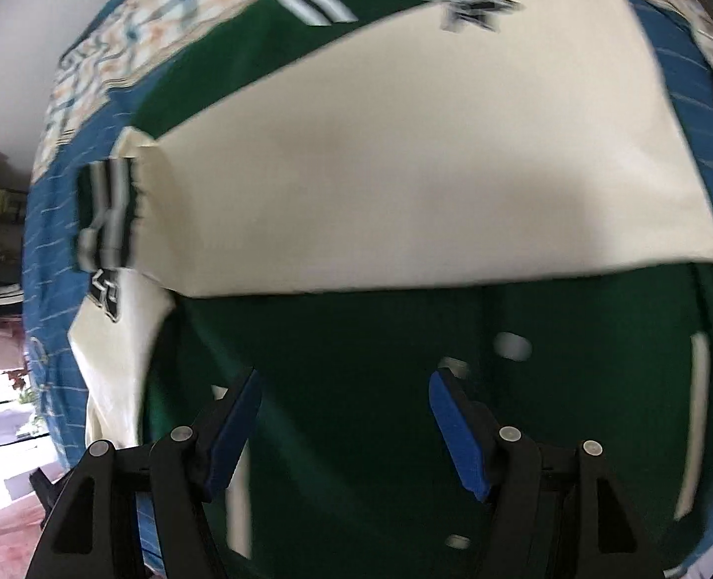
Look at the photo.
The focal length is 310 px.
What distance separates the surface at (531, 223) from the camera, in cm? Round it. 13 centimeters
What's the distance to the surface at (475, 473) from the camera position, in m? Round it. 0.06 meters
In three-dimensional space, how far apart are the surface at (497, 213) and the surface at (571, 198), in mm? 43 millimeters
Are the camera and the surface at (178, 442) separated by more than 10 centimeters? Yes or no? no
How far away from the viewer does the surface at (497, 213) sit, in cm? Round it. 13 centimeters
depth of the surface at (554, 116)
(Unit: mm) 123 millimeters
